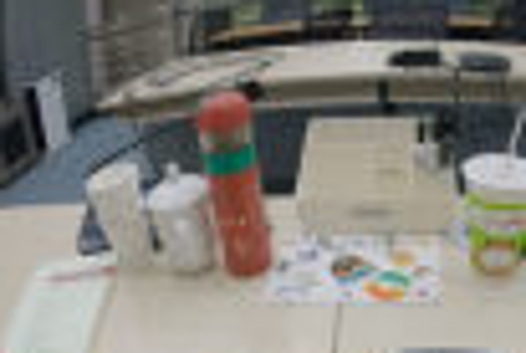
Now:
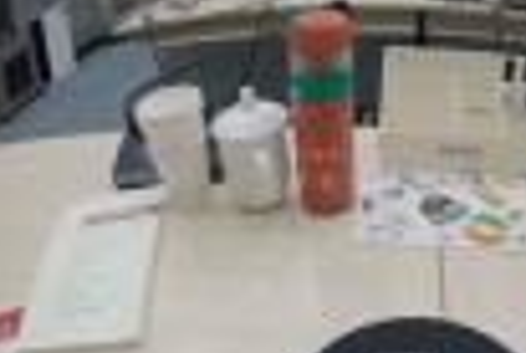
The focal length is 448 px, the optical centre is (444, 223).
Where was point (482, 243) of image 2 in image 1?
[382, 298]
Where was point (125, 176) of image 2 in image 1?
[87, 242]
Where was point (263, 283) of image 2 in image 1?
[183, 336]
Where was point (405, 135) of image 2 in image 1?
[322, 201]
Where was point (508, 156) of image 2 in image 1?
[418, 214]
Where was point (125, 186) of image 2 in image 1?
[87, 251]
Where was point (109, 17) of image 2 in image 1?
[104, 90]
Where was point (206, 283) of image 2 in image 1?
[139, 335]
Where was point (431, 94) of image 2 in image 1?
[348, 161]
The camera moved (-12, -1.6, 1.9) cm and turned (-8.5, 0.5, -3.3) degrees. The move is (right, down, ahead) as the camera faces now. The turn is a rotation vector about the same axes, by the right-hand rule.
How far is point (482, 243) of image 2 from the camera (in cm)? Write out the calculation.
In image 1: (382, 298)
Lens distortion: small
Corrected for the turn = (382, 298) rotated by (8.5, -0.5, 3.3) degrees = (377, 227)
Shift in x = 377 - 482 = -105 px
Pixels from centre = 377 - 444 = -67 px
Depth = (focal length * move right - pixels from centre * move ahead) / shift = (448 * (-12) - (-67) * 1.9) / (-105) = (-5376 - (-127.3)) / (-105) = -5248.7 / (-105) = 50.0 cm
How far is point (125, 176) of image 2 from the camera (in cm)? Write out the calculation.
In image 1: (87, 242)
Lens distortion: too large to triangulate
Depth ~ 50.7 cm
